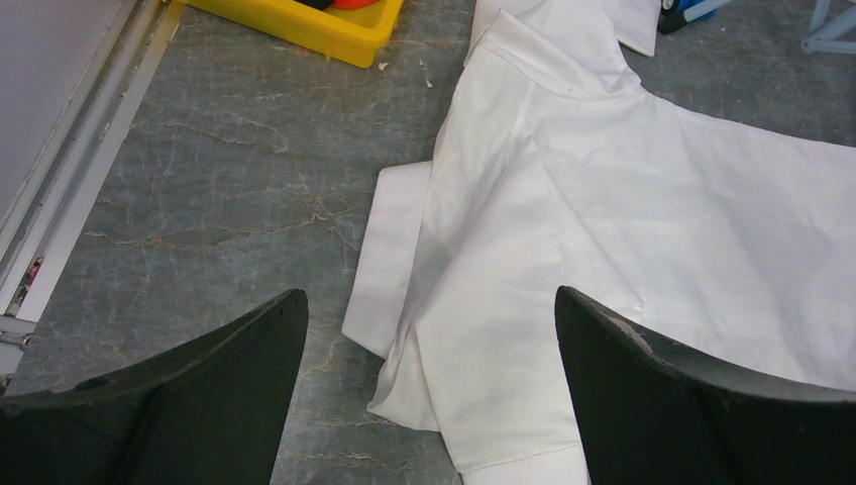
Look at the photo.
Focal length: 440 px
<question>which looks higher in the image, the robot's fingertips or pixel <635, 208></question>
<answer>Pixel <635, 208>.</answer>
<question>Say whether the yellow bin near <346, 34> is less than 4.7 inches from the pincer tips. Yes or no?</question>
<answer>No.</answer>
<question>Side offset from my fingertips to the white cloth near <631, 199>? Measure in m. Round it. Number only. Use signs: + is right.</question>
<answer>0.20</answer>
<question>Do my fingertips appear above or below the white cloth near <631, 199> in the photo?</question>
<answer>Below.</answer>
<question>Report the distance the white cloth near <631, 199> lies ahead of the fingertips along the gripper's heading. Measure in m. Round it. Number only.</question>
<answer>0.23</answer>
